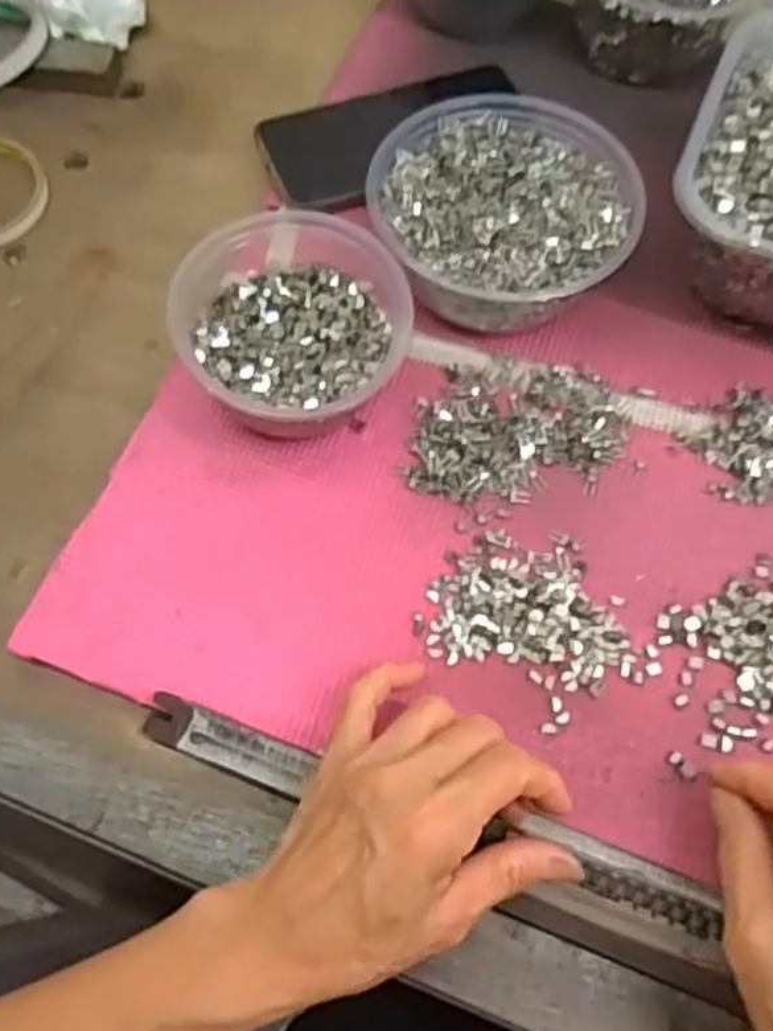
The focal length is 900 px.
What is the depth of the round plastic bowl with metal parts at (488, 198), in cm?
48.1
